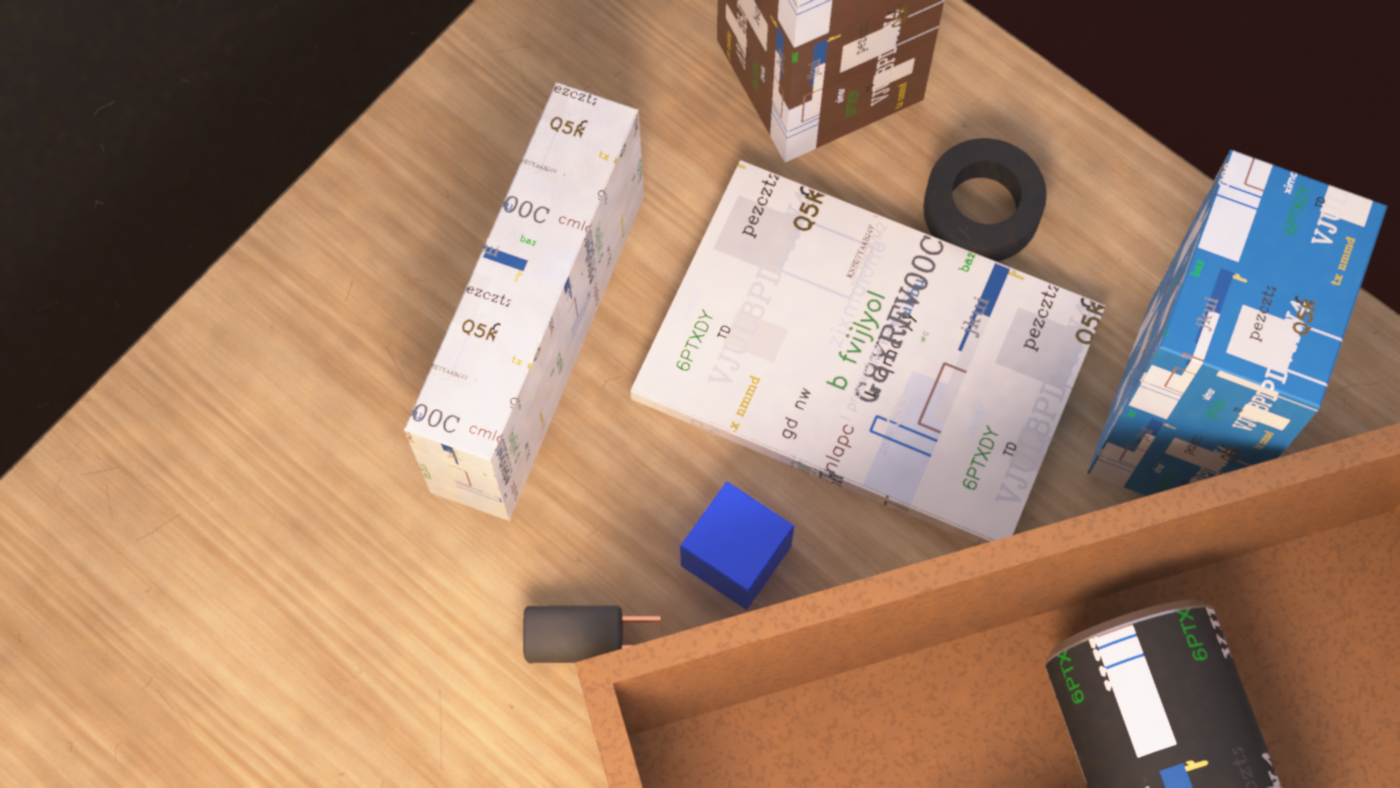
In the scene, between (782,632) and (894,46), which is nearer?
(782,632)

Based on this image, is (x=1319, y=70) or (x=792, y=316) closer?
(x=792, y=316)

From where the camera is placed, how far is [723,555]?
92.5cm

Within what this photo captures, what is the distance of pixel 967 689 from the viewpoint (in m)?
0.939

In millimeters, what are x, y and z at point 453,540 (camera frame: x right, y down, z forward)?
(-110, 65, 964)

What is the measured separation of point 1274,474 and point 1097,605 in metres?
0.130

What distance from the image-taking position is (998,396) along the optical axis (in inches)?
38.31

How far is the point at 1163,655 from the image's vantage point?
869 millimetres

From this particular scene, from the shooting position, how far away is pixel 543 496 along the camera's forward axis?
971 mm

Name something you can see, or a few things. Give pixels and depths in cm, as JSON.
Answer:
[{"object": "box", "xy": [529, 303], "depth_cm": 90.2}, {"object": "cube", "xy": [736, 545], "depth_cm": 92.7}]

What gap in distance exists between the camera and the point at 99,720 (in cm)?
93.8

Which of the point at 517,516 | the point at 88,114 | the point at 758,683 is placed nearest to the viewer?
the point at 758,683

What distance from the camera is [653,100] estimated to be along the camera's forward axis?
103.5 cm

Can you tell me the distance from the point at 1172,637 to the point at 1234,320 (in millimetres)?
136

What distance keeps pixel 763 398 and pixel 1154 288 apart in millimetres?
192

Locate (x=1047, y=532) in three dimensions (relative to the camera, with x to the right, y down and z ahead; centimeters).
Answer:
(13.5, 5.4, 84.1)

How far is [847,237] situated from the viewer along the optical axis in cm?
99.9

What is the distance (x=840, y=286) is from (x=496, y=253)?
6.73 inches
